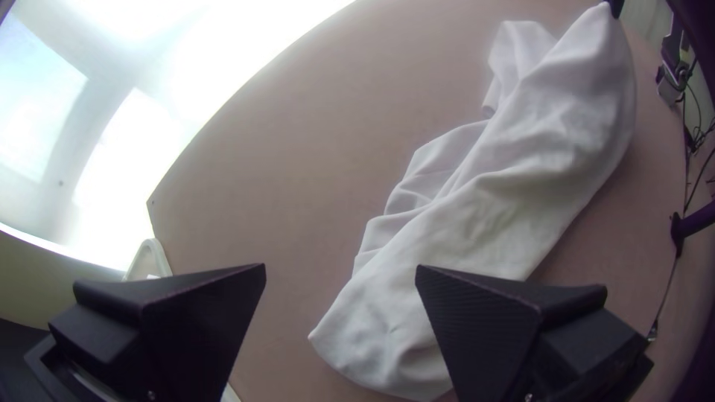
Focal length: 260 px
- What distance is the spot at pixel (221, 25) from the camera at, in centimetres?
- 42.4 cm
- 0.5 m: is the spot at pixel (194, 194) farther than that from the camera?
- no
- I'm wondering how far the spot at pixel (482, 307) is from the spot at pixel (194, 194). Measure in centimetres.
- 42.1 cm
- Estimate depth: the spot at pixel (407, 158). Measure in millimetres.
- 274 mm
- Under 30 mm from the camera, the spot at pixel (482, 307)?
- no
